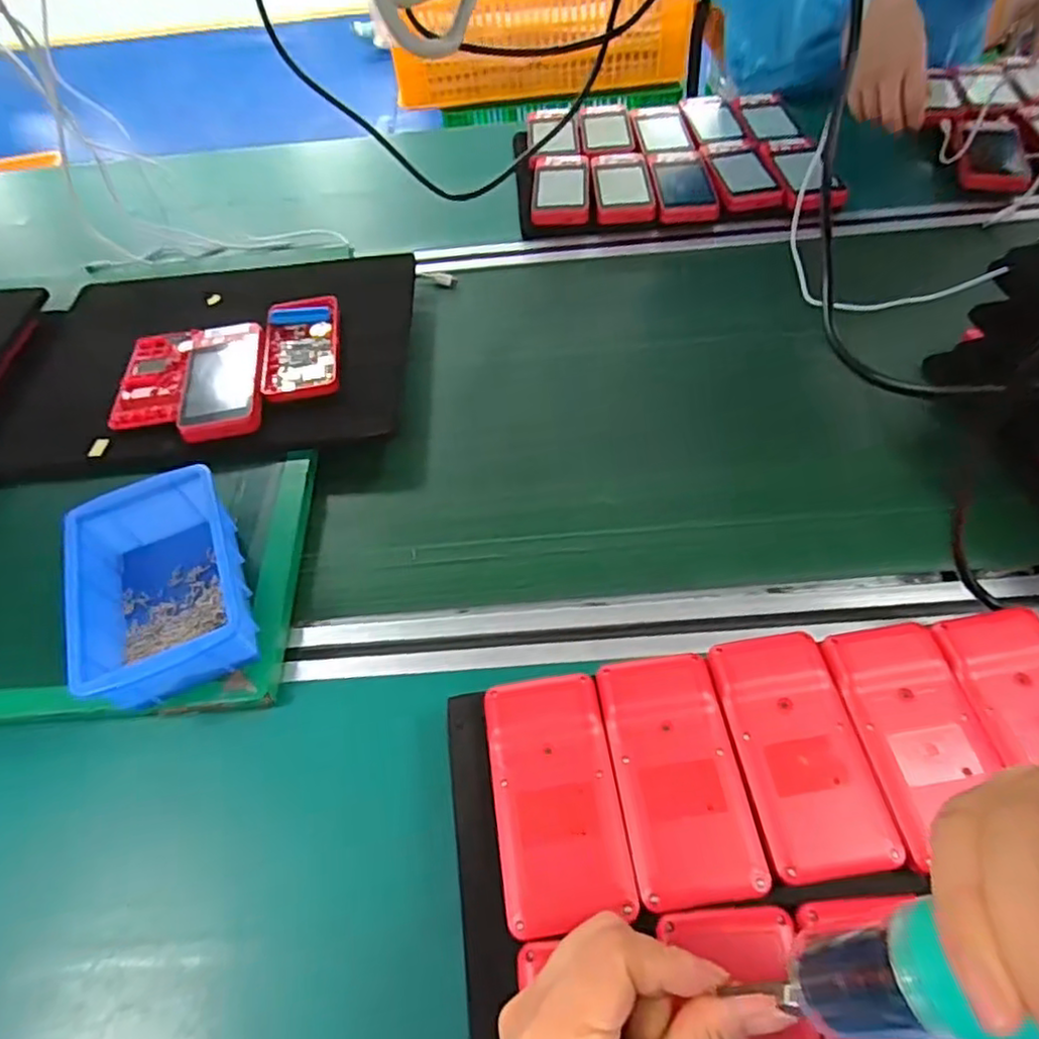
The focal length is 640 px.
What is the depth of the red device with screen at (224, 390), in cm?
55.4
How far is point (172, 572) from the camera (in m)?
0.397
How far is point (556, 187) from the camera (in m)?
0.719
